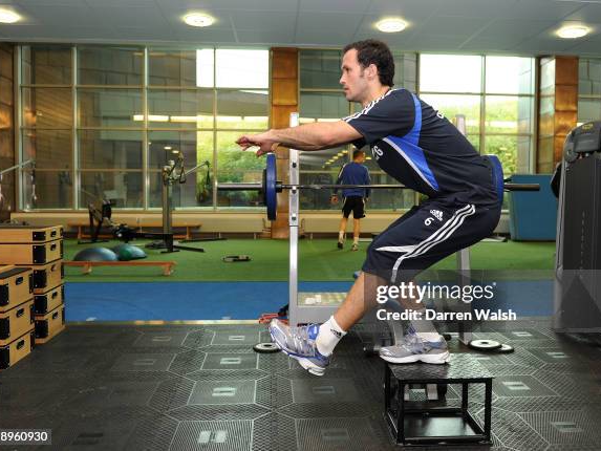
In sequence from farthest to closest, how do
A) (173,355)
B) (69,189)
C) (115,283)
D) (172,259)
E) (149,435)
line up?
(69,189), (172,259), (115,283), (173,355), (149,435)

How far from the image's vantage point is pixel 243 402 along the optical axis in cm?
236

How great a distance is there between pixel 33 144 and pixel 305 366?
1090 centimetres

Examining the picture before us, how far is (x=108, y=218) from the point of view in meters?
9.04

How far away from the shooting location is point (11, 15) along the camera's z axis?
26.7ft

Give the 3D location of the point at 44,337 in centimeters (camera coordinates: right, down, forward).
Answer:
(-151, 66, 327)

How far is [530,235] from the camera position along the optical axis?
390 inches

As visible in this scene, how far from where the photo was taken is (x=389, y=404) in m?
2.19

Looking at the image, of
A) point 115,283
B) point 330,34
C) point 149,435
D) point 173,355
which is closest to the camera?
point 149,435

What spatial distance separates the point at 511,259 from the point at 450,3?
11.6ft

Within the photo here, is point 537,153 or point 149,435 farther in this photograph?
point 537,153

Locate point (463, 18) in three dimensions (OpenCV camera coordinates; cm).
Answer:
(238, -304, 805)

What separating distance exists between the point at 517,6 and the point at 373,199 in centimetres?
499

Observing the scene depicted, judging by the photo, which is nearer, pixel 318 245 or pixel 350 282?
pixel 350 282

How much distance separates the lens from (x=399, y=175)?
2160mm

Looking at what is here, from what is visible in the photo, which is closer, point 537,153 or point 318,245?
point 318,245

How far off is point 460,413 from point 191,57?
1066 cm

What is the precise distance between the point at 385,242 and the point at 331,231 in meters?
8.72

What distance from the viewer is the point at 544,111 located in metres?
11.1

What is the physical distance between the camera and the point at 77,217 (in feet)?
35.6

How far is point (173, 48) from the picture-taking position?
11.0 m

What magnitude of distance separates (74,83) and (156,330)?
934 centimetres

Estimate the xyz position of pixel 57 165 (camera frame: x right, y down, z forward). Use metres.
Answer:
(-4.99, -1.24, 11.34)
